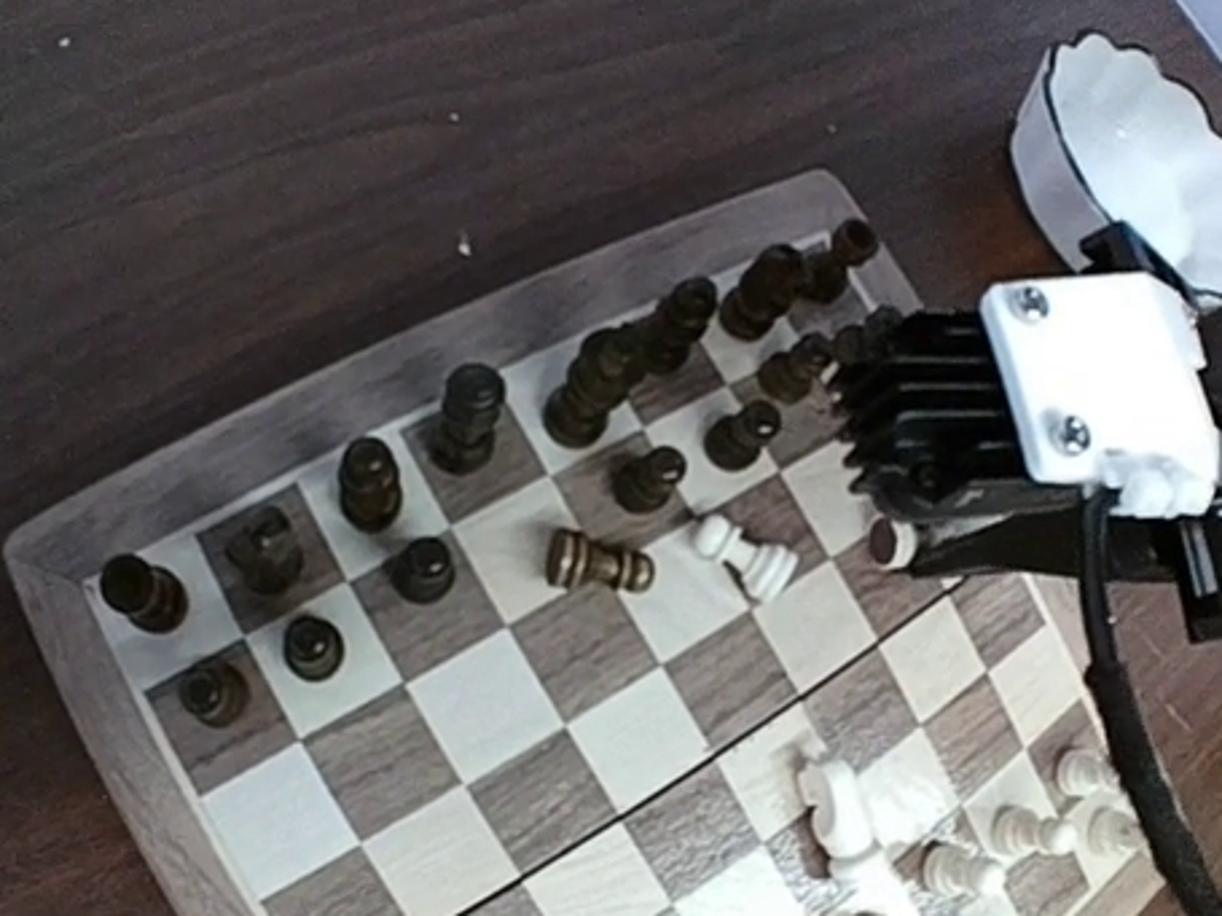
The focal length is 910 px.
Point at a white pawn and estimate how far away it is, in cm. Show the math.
Position in the image: (766, 568)
Opposite edges: (693, 535), (786, 582)
Apparent size = sqrt((786 - 693)**2 + (582 - 535)**2) = 104 px
Real size ~ 2.8 cm
Distance from the camera = focal length * real size / apparent size = 910 * 2.8 / 104 = 24.5 cm
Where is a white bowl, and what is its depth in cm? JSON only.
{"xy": [1113, 143], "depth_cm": 37.5}
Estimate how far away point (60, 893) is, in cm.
20.5
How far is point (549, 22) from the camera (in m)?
0.307
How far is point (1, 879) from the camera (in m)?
0.200
